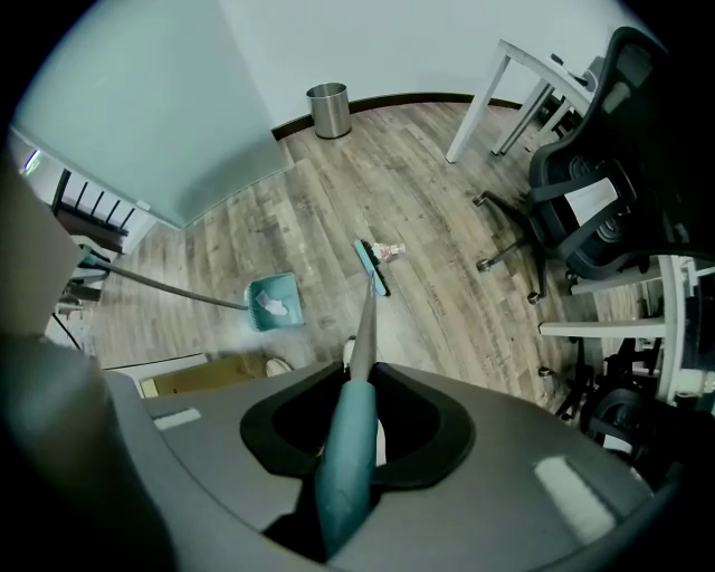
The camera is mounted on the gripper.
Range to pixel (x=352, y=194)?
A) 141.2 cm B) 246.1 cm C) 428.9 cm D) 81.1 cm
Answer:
D)
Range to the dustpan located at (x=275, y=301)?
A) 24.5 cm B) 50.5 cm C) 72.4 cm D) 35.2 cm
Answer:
C)
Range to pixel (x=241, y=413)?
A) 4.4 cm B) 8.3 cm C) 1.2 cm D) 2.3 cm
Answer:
A)
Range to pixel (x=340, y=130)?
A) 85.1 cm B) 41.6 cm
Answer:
A)
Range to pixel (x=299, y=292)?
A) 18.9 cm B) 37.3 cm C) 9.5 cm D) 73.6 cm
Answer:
D)
